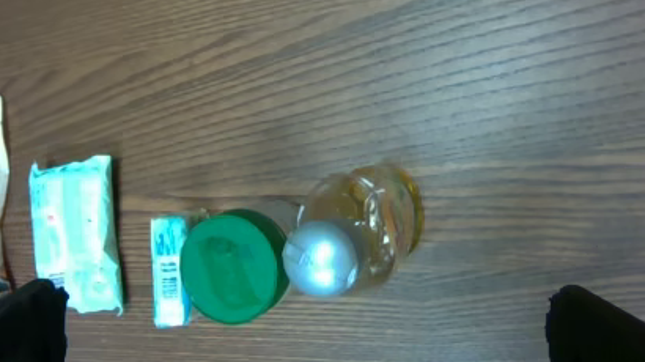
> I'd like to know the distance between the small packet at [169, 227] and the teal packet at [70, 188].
114 millimetres
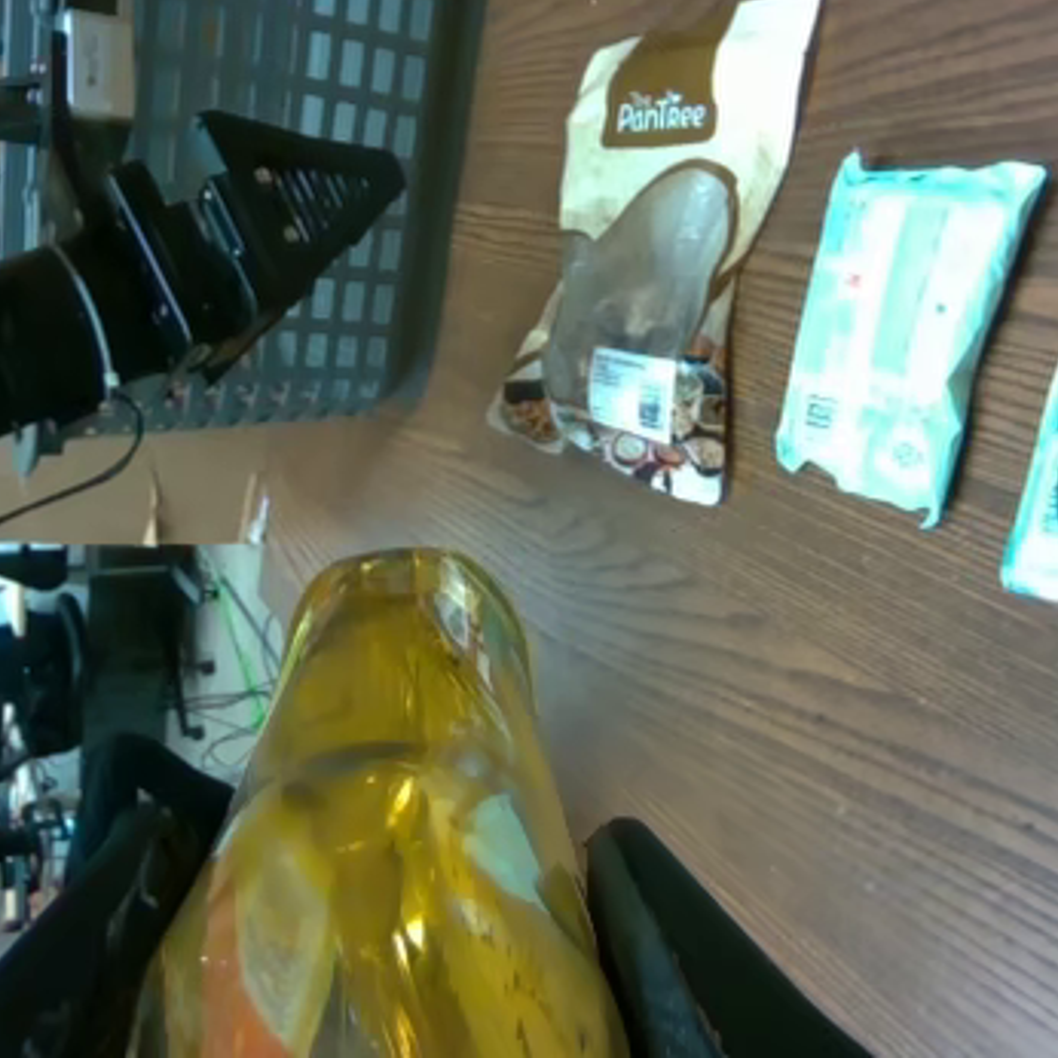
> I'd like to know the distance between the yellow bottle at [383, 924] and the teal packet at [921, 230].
351 millimetres
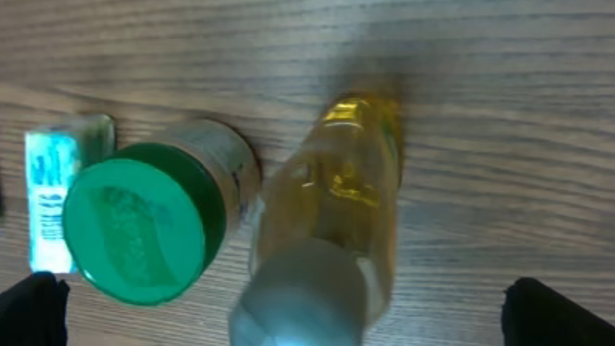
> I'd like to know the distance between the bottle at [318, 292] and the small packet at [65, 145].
182 millimetres
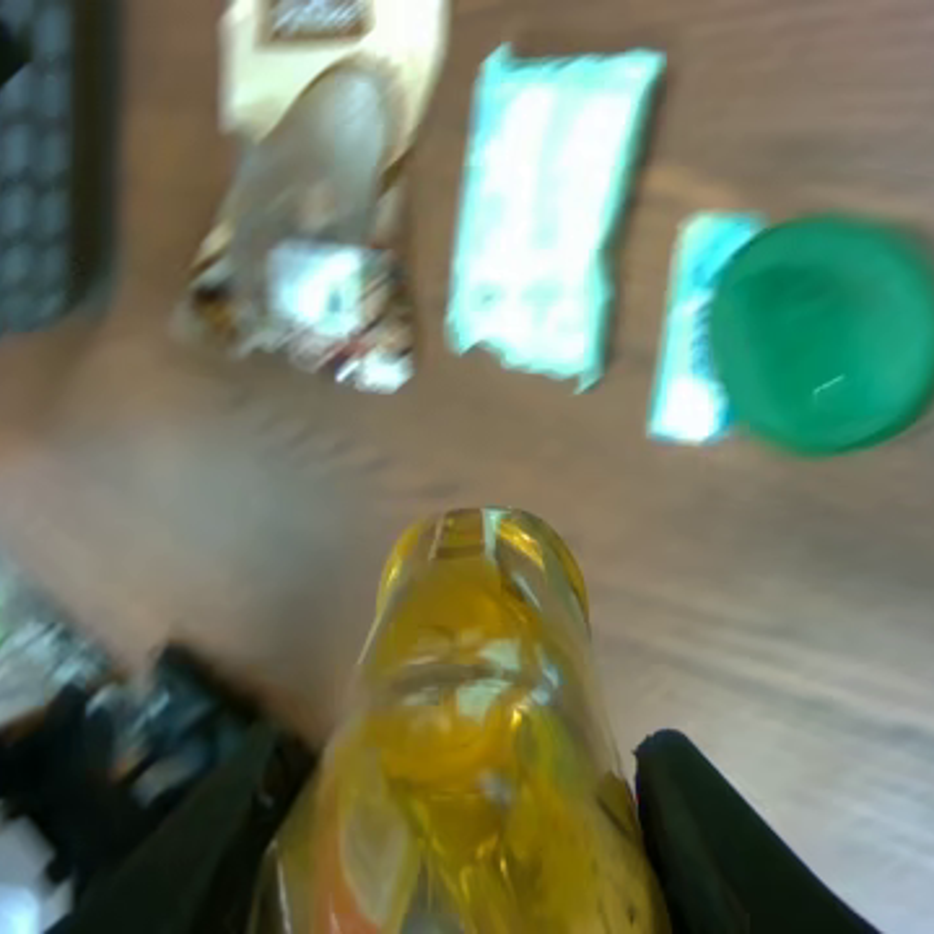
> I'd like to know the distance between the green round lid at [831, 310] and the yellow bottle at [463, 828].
185 millimetres
